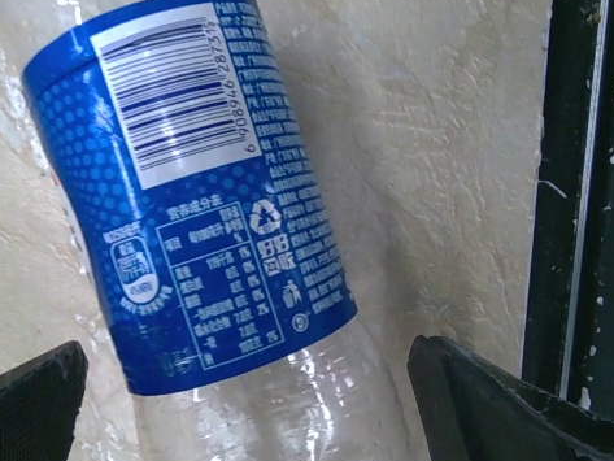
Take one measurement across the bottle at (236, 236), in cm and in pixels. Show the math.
True size ≈ 4.8 cm
Opposite edges: (97, 285), (321, 207)
Size in pixels = √((321 − 97)² + (285 − 207)²) = 237 px
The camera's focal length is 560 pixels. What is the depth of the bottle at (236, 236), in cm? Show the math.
Distance = focal length × true size / size in pixels = 560 × 4.8 / 237 = 11.3 cm
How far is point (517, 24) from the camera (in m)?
0.14
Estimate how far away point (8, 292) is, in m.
0.18
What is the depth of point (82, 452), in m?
0.19
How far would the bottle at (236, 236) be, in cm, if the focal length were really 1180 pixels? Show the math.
Distance = focal length × true size / size in pixels = 1180 × 4.8 / 237 = 23.9 cm
